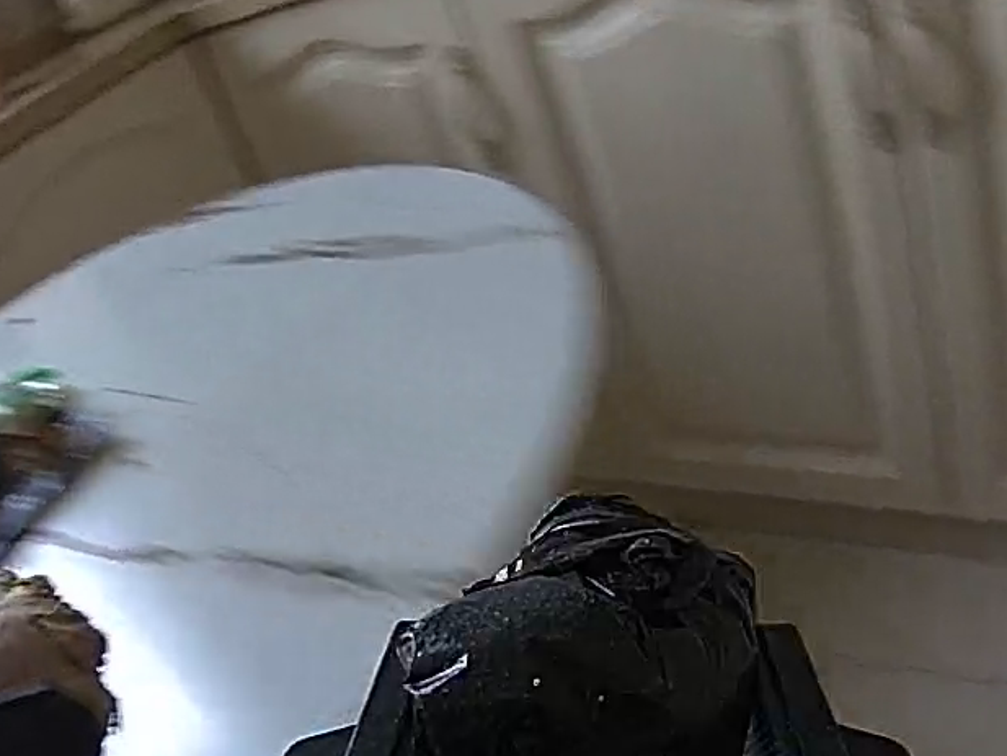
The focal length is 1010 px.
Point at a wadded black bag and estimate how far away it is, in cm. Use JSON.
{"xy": [598, 683], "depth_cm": 9.9}
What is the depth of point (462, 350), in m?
0.341
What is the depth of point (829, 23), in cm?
69.6
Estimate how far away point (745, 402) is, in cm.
99.1
